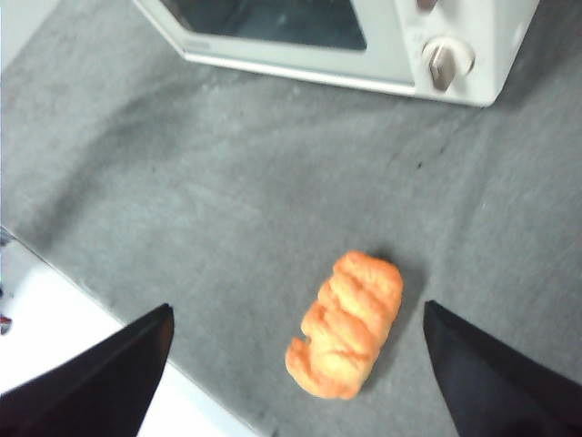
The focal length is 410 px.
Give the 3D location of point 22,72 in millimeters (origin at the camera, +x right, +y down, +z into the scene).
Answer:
(-476, -250, 708)

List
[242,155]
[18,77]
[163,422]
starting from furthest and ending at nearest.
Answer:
1. [18,77]
2. [242,155]
3. [163,422]

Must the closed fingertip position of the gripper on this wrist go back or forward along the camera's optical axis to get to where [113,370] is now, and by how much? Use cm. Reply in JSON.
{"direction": "back", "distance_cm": 3.4}

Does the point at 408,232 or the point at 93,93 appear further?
the point at 93,93

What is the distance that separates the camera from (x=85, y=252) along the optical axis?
0.469 m

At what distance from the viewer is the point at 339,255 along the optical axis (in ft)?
1.143

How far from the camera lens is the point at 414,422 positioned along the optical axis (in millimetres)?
280

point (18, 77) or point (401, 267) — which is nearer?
point (401, 267)

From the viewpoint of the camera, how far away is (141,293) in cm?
41.5

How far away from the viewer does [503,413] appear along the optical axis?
8.3 cm

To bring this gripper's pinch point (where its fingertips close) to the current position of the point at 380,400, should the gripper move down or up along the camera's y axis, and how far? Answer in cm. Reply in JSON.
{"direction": "down", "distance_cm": 10.1}

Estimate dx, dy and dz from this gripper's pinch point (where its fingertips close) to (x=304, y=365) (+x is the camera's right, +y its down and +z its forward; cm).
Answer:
(0.3, 7.3, 16.0)

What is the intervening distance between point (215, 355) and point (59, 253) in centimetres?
25.8

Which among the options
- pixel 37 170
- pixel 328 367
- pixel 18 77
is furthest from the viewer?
pixel 18 77

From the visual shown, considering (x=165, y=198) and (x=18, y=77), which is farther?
(x=18, y=77)

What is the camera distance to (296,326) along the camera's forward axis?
0.339m

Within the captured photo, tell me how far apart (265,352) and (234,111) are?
269mm

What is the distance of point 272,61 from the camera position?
422 mm

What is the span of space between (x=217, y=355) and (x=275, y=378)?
59 mm

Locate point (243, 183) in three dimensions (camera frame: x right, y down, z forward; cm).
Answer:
(-5.7, -3.5, 42.0)

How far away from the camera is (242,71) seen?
0.488m

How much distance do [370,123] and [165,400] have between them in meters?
0.311

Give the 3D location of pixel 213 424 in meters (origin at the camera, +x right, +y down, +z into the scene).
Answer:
(-0.069, 0.168, 0.334)

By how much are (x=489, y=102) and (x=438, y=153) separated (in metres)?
0.055

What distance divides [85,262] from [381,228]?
333mm

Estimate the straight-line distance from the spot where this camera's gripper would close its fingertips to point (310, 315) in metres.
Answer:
0.179

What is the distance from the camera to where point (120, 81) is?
0.578 metres
